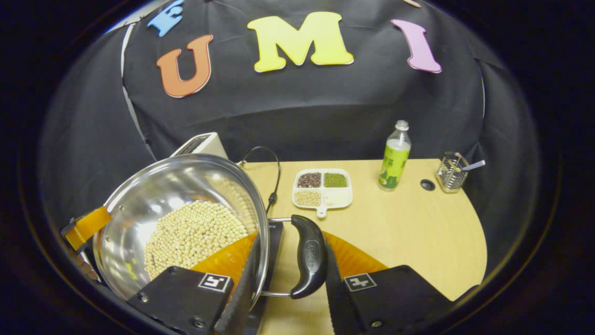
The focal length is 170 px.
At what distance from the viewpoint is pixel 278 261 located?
286 millimetres

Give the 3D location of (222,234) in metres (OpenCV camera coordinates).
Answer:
(-0.093, 0.095, 0.181)

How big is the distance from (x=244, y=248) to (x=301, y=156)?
0.610 meters

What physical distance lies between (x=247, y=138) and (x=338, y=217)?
499 millimetres

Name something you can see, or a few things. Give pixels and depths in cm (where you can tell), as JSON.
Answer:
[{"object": "green bottle", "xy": [394, 158], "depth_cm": 35.7}, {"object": "pot", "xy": [182, 202], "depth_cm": 22.1}, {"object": "wooden table", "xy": [410, 229], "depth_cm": 30.3}, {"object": "wire holder", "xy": [451, 172]}]

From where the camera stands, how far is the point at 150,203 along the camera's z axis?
195 mm

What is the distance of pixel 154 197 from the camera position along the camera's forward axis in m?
0.201

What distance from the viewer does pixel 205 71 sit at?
1.551 ft

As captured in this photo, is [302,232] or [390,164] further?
[390,164]

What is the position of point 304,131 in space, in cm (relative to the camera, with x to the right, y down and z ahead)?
(2.7, -15.7, 63.4)

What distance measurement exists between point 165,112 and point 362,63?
0.822m

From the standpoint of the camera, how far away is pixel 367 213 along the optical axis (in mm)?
370

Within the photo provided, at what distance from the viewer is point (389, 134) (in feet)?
1.966

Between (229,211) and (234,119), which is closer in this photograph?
(229,211)

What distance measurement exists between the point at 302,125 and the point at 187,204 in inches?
19.97

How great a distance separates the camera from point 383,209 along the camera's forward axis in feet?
1.221

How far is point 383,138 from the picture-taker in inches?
24.20

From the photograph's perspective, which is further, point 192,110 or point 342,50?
point 192,110
